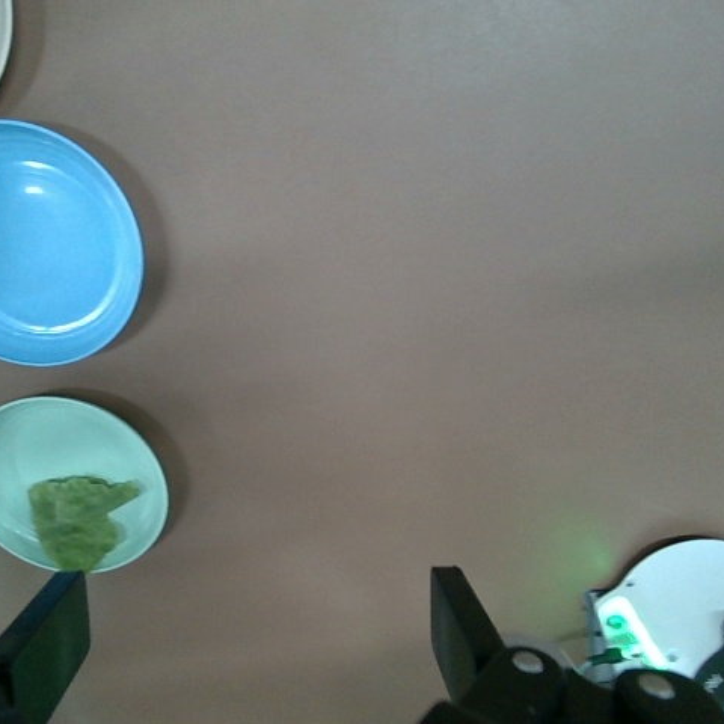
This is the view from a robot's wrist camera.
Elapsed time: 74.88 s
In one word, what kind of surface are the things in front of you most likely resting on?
Table
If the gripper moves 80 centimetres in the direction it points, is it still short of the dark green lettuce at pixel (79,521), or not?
no
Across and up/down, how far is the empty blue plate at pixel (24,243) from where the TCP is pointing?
21.3 centimetres to the left and 12.2 centimetres up, then it's aligned.
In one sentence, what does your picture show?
It shows a blue plate and a pale green plate with a leafy green item on a plain surface, with my dark gripper fingers and a white device with a green light near the bottom.
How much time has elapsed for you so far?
The elapsed time is 74.88 s.
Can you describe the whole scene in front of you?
I see a plain brownish-grey surface with an empty blue plate and a pale green plate holding a leafy green piece along the left side. The edge of another pale dish shows in the top left corner. My dark gripper fingers are at the bottom, and a white rounded device with a glowing green light is at the lower right.
